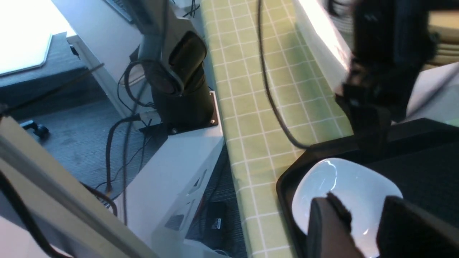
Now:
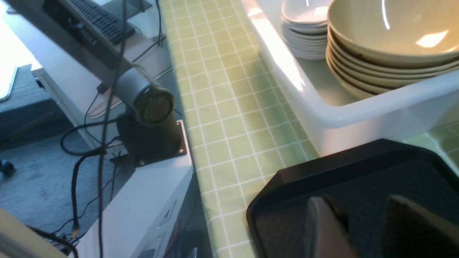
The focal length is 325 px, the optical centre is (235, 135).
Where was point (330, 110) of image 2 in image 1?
hidden
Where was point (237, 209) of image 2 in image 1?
[267, 181]
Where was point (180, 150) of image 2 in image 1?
[212, 121]
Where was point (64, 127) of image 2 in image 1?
[95, 95]
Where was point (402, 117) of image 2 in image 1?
[448, 96]
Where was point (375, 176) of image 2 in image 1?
[412, 157]
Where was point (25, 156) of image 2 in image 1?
[59, 122]
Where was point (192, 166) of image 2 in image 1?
[223, 136]
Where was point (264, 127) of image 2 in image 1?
[298, 101]
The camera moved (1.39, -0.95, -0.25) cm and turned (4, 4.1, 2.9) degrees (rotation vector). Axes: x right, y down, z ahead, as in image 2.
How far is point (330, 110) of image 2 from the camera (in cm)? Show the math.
Same point in image 1: hidden, so can't triangulate
Estimated depth ≈ 40.2 cm
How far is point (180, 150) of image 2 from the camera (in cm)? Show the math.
Same point in image 1: (212, 121)
Lens distortion: small
Corrected for the turn = (212, 121) rotated by (-4, -4.1, -2.9) degrees = (188, 145)
Parallax in x = 188 − 180 = 8 px, too small to triangulate
Estimated depth ≈ 57.8 cm
